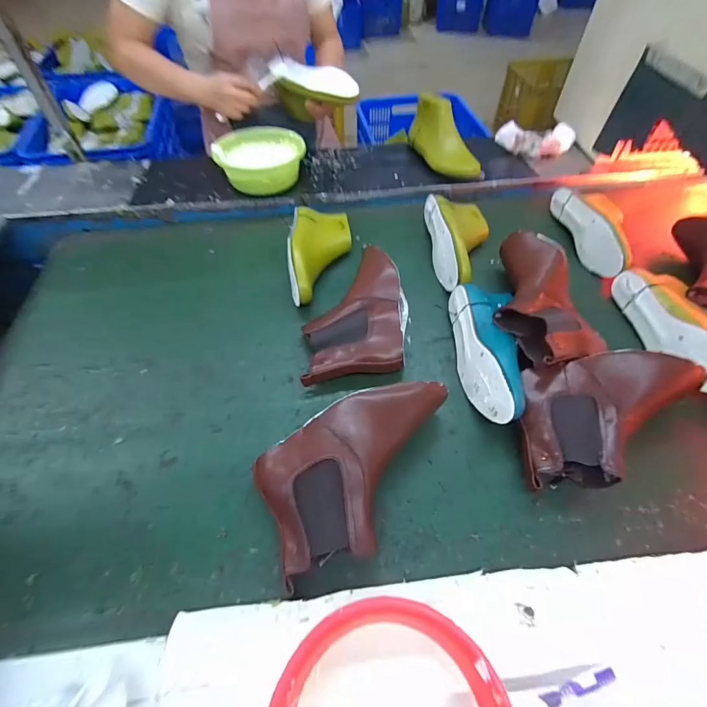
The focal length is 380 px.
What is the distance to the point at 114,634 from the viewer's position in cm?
41.3

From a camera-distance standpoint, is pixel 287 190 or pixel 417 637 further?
pixel 287 190

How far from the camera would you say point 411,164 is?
0.92m

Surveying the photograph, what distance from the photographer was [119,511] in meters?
0.49

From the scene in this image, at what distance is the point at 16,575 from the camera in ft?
1.47

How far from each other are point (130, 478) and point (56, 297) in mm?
427

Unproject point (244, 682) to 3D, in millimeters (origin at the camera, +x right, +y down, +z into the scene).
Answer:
(-103, 311, 363)

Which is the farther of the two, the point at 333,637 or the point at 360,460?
the point at 360,460

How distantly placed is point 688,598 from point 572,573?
0.370ft

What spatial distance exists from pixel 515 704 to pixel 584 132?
110.9cm

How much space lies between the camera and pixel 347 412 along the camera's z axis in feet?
1.52

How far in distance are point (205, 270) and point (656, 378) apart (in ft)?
2.53

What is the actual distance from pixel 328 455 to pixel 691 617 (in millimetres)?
406

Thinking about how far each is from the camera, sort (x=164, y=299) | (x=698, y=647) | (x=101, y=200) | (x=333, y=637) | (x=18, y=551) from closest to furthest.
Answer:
(x=333, y=637) → (x=698, y=647) → (x=18, y=551) → (x=164, y=299) → (x=101, y=200)

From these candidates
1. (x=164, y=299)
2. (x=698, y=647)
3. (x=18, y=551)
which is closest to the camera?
(x=698, y=647)

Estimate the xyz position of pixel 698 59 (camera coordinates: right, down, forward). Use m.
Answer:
(0.588, -0.501, 0.655)

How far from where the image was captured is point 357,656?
0.34 meters

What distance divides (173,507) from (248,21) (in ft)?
3.22

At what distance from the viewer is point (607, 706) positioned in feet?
1.16

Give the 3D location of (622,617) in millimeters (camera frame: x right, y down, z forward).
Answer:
(276, 271, 394)

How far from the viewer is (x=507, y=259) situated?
704mm

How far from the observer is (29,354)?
0.62 meters

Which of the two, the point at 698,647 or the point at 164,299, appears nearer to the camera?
the point at 698,647
